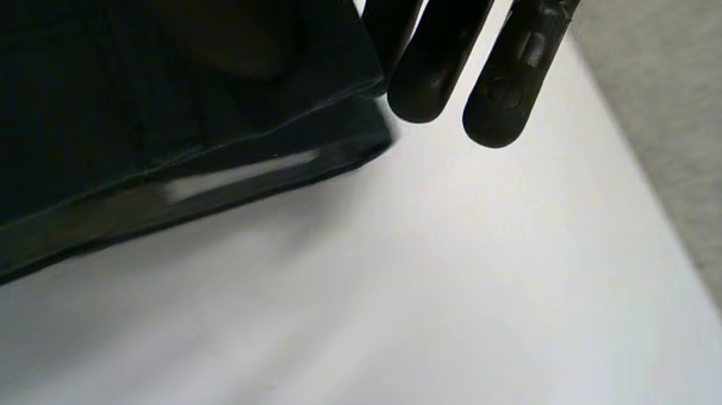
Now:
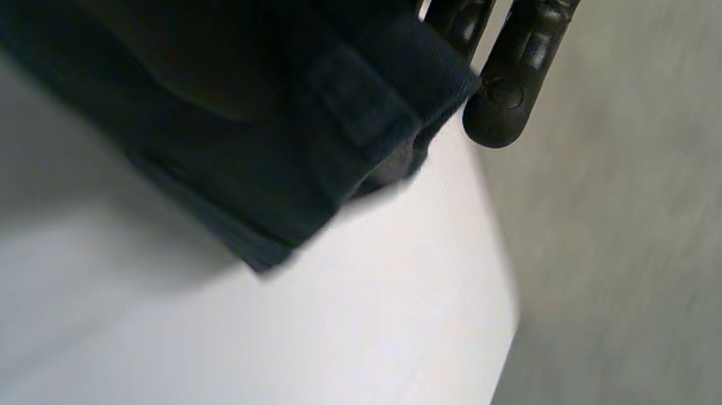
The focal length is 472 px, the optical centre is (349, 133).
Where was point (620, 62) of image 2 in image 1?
out of view
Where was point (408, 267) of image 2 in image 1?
[583, 319]
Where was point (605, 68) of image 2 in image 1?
out of view
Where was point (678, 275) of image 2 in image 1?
out of view
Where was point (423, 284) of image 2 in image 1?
[604, 336]
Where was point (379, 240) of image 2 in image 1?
[544, 292]
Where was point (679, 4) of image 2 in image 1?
out of view
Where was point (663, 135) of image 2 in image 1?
out of view
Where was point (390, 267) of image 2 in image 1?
[562, 322]
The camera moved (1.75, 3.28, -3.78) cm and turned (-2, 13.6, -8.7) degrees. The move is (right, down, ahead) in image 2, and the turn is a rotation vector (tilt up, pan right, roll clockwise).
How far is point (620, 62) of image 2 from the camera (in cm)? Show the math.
In image 1: out of view, so can't triangulate
Depth ≈ 56.1 cm
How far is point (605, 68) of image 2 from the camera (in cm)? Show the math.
In image 1: out of view, so can't triangulate
Depth ≈ 57.1 cm
